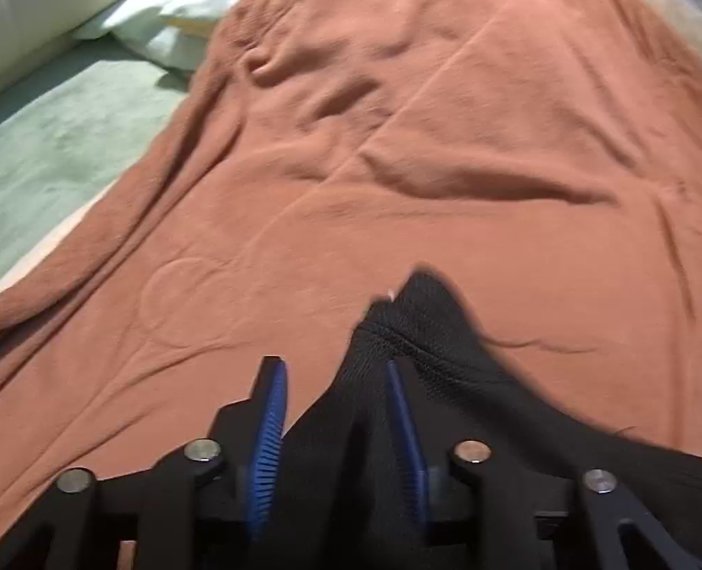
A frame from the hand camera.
Seen from the camera, which is farther off, the surface at column 534, row 271 or the surface at column 573, row 408? The surface at column 534, row 271.
Seen from the camera, which is farther off, the surface at column 51, row 109 or the surface at column 234, row 501? The surface at column 51, row 109.
Seen from the camera, which is farther off, the surface at column 356, row 141 or the surface at column 552, row 372? The surface at column 356, row 141.
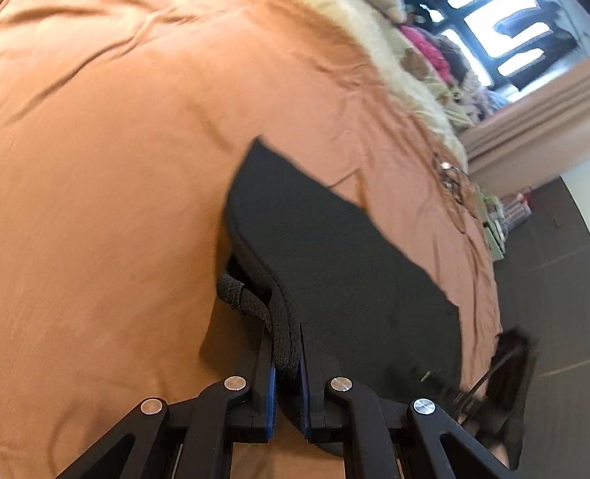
Seen from the camera, which is farther off, the surface at column 369, row 80 or the surface at column 421, row 113? The surface at column 421, row 113.
Seen from the camera, which is farther off, the surface at column 280, row 90 or the surface at column 119, row 354? The surface at column 280, row 90.
Seen from the camera, which is farther off, the surface at column 174, row 92 or the surface at column 86, row 143? The surface at column 174, row 92.
